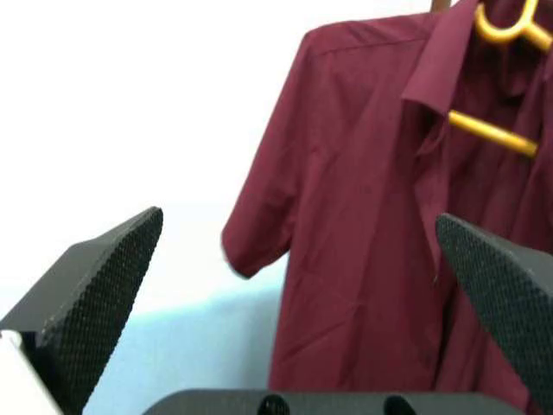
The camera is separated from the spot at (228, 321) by 61.6cm.
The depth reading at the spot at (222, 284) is 60.7cm.
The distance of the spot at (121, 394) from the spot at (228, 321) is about 22.9cm.
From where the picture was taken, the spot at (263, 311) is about 64.5cm away.
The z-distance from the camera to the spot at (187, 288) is 57.7cm.
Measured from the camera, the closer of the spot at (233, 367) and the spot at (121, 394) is the spot at (121, 394).
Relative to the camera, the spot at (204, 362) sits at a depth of 60.7cm.
